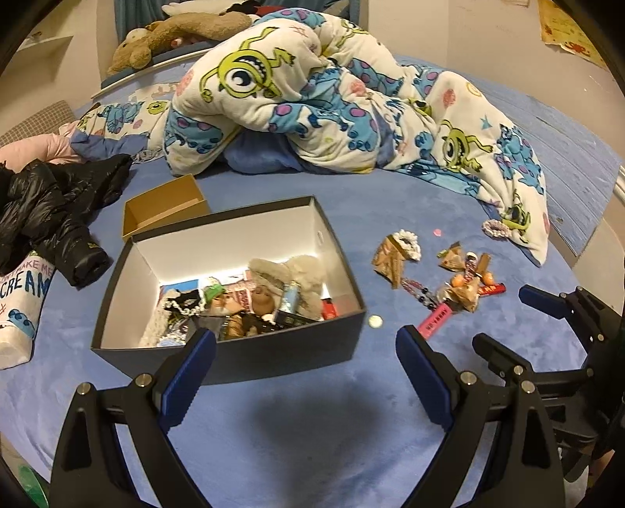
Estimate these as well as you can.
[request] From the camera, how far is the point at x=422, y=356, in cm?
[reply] about 8.4 centimeters
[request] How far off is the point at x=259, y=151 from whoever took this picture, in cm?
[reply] about 59.6 centimeters
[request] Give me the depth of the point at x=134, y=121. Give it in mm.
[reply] about 787 millimeters
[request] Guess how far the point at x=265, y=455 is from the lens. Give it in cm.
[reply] about 20.7 centimeters
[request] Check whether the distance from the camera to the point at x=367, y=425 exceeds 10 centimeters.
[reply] yes
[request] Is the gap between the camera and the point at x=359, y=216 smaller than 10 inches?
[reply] no
